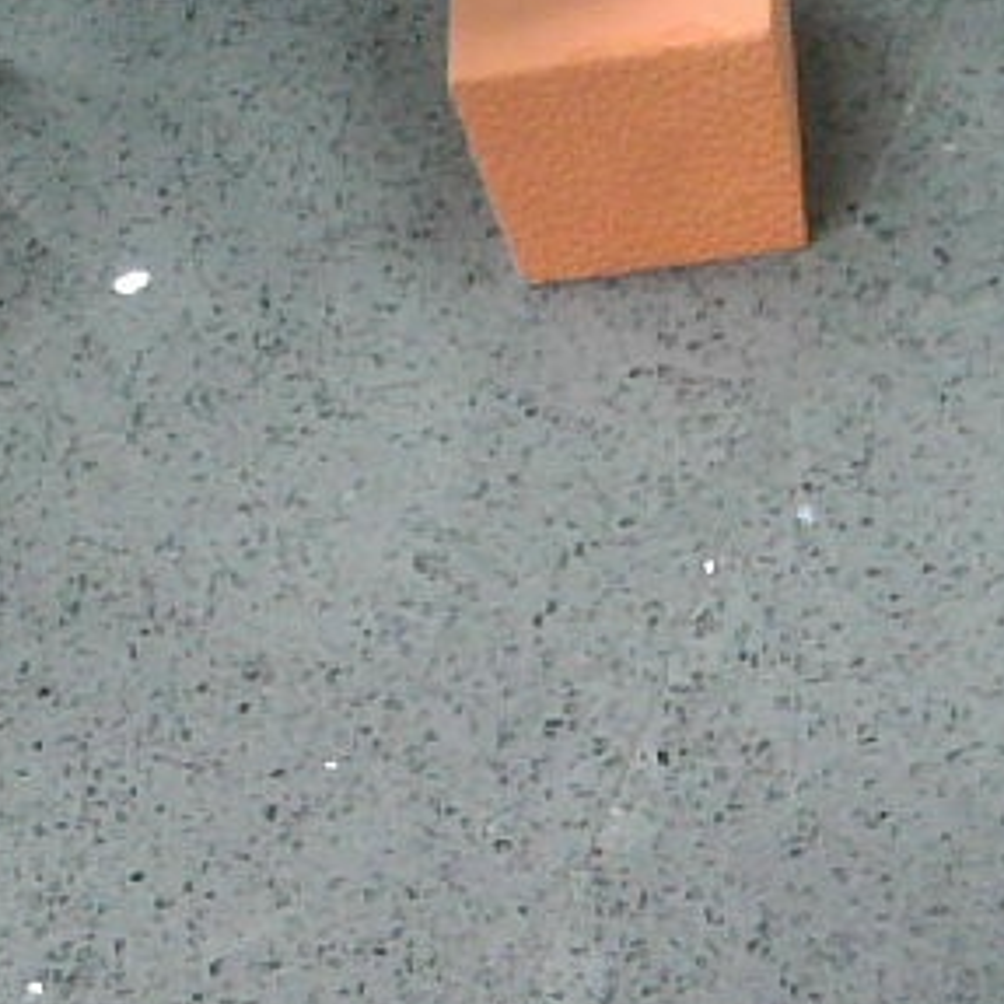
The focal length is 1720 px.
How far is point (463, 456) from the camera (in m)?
0.352
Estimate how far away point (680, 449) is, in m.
0.342
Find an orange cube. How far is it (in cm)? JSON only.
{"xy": [624, 82], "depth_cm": 31.3}
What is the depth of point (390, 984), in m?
0.309
